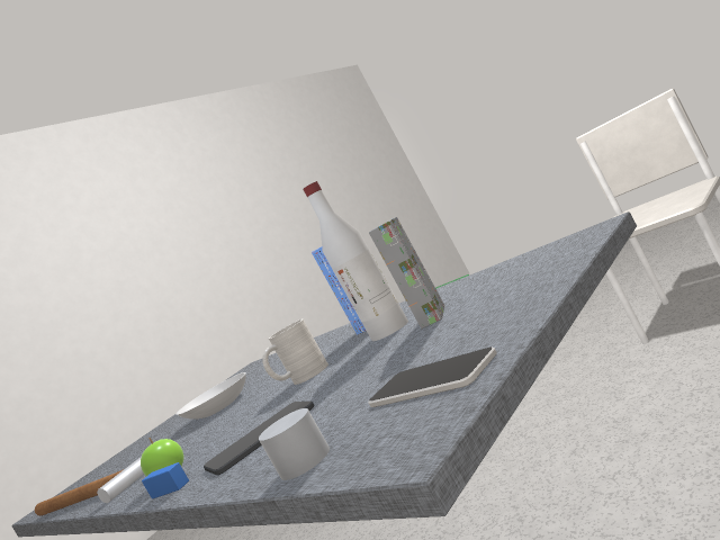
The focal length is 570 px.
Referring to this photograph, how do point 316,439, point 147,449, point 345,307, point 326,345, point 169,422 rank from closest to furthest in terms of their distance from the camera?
point 316,439
point 147,449
point 345,307
point 326,345
point 169,422

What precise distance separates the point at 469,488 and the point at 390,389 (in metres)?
1.462

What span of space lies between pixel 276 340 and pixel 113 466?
530 millimetres

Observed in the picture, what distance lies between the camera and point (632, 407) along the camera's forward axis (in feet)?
6.173

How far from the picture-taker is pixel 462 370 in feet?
1.905

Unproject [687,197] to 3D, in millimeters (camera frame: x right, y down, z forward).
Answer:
(1253, -277, 2164)

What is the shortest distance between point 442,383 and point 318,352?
0.472 meters

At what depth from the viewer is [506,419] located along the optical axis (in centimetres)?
50.6

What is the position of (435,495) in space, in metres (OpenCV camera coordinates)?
(0.056, 0.165, 0.414)

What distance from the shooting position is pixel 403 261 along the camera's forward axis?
2.940 feet

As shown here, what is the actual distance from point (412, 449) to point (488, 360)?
14.8cm

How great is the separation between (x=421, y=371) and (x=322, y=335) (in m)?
0.808

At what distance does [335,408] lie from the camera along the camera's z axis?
2.385 ft

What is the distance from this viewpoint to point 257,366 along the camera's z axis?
1549mm

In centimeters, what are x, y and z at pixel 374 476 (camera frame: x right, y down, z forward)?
(1.2, 17.1, 47.0)

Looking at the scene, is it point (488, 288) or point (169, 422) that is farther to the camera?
point (169, 422)

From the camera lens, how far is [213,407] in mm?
1146

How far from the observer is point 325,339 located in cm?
135.7

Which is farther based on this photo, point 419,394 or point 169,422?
point 169,422

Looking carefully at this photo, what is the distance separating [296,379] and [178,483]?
0.983ft

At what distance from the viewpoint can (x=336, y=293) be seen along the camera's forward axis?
3.837 feet

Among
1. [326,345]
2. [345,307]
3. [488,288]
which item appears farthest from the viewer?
[326,345]
